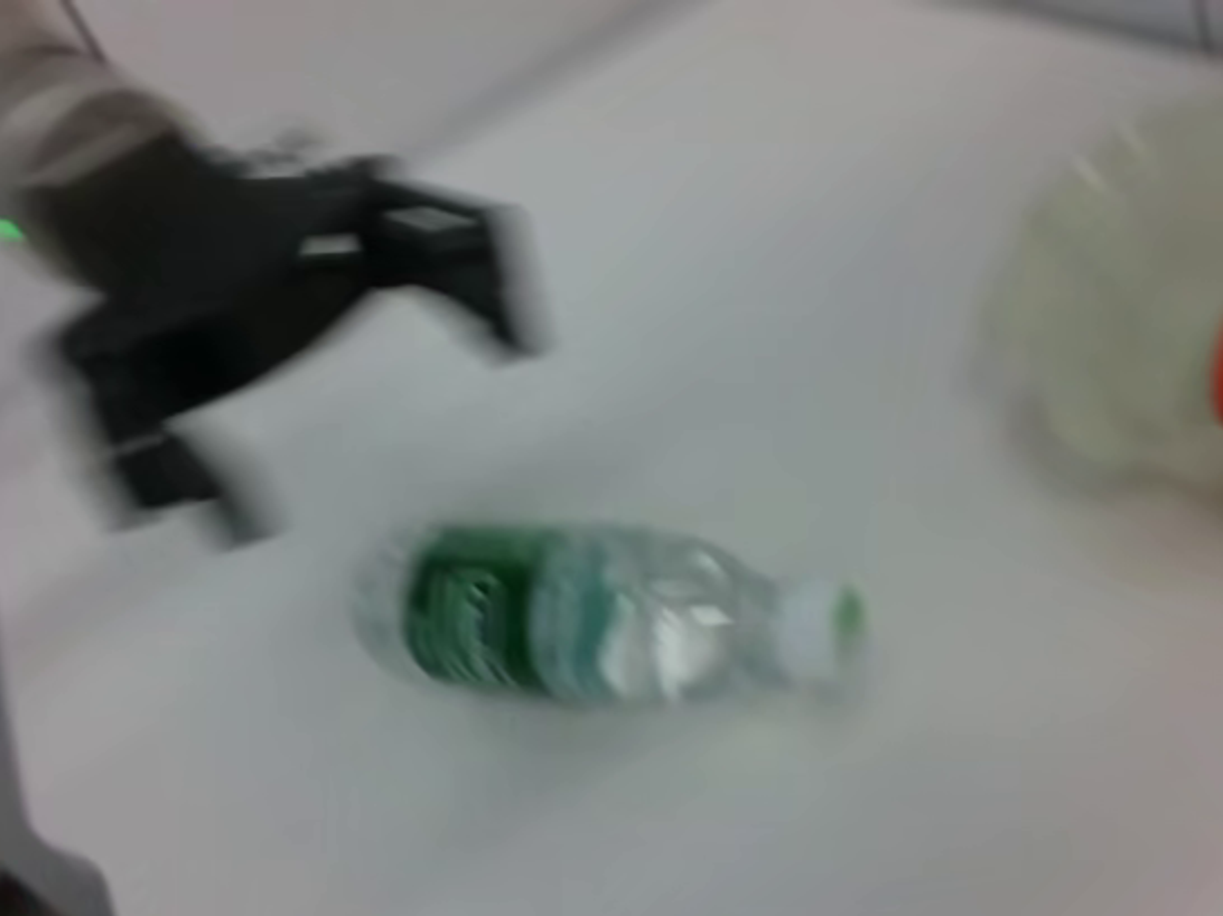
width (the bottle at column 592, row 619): 6 centimetres
